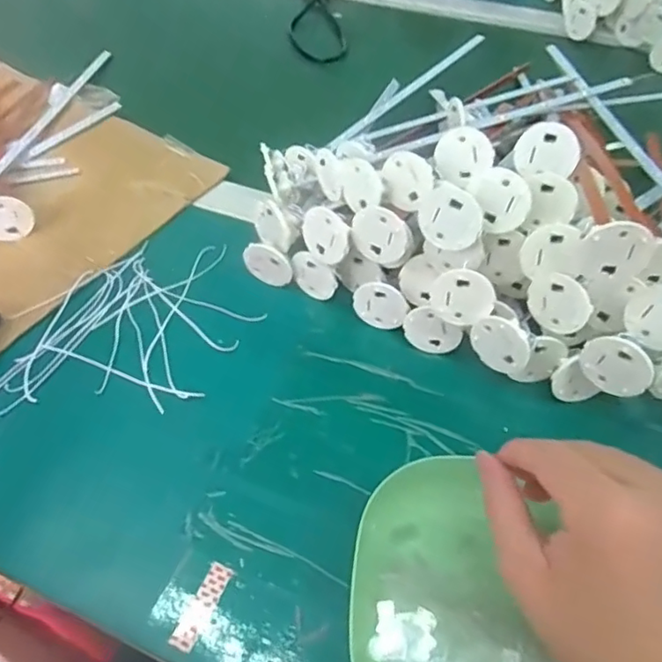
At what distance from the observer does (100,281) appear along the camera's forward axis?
443 millimetres

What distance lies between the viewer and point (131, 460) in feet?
1.177

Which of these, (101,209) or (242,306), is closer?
(242,306)

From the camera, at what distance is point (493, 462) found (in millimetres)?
280

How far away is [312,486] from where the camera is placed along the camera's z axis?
343 mm

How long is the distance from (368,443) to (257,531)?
0.085 meters

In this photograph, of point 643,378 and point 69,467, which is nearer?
point 643,378

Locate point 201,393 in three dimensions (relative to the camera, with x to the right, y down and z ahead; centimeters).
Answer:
(-8.6, 4.2, 38.3)

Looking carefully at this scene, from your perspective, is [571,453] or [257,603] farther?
[257,603]

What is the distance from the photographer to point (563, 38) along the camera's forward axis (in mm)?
689

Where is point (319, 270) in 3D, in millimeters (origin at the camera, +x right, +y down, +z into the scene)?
(-8, -42, 405)

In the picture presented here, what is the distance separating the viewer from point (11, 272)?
17.76 inches

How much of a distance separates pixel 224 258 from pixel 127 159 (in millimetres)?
166

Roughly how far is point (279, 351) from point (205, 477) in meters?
0.099

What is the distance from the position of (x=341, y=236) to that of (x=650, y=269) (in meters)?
0.194

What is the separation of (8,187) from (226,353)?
270 mm

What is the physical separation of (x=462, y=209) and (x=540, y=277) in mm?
65

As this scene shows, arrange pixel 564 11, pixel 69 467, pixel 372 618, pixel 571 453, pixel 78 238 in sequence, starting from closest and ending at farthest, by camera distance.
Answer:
pixel 571 453 < pixel 372 618 < pixel 69 467 < pixel 78 238 < pixel 564 11

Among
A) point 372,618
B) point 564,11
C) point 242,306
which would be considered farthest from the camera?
point 564,11

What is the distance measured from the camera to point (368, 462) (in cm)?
35.1

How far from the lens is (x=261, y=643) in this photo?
294 millimetres

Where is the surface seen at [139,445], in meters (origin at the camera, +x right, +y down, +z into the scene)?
(-0.121, 0.073, 0.363)

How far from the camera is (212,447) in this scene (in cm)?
36.0
